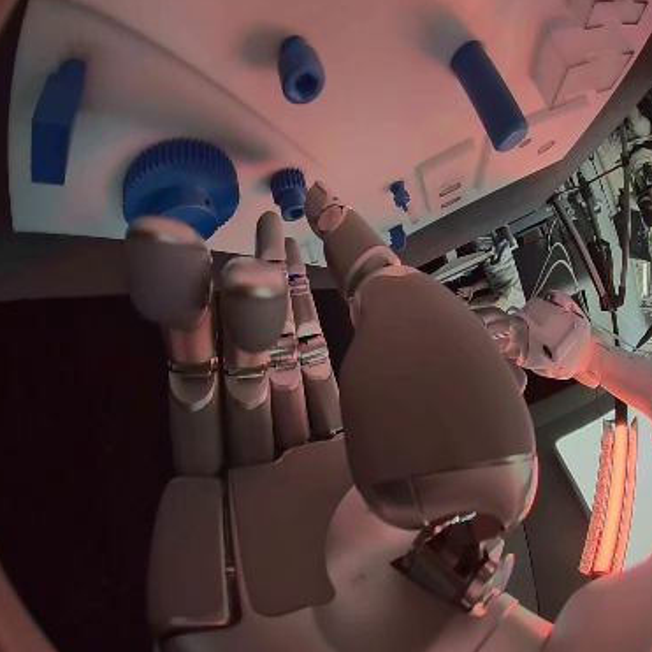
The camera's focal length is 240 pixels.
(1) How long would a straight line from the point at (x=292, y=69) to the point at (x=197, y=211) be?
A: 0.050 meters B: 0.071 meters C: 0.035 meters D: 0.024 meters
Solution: B
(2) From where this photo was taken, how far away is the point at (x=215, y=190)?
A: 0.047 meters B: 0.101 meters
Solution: B
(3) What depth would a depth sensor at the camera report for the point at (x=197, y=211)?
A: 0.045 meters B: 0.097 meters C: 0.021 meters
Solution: B
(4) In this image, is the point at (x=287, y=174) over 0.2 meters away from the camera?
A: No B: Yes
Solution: A
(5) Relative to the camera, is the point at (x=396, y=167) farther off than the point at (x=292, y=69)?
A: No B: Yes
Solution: B
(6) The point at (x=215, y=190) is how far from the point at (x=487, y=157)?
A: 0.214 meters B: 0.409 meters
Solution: A
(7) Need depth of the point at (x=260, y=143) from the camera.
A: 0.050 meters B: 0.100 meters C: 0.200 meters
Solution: B
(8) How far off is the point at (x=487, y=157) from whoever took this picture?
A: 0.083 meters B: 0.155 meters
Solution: B
